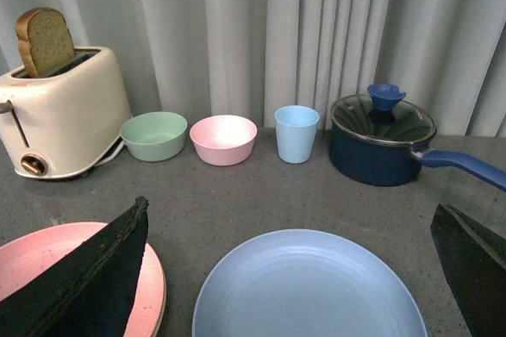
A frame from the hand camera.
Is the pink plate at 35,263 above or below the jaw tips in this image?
below
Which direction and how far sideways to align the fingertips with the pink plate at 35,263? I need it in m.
left 0.266 m
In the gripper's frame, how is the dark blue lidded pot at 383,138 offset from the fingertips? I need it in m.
right 0.171 m, down 0.183 m, forward 0.358 m
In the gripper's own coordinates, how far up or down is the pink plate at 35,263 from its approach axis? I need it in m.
down 0.252 m
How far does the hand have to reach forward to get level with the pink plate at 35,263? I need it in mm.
about 189 mm
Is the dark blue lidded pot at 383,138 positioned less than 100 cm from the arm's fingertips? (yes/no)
yes
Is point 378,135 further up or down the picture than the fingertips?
up
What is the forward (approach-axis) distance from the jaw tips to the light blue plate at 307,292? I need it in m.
about 0.164 m
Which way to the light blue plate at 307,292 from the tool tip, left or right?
right
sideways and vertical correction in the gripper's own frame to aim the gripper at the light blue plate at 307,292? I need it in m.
right 0.044 m, down 0.267 m
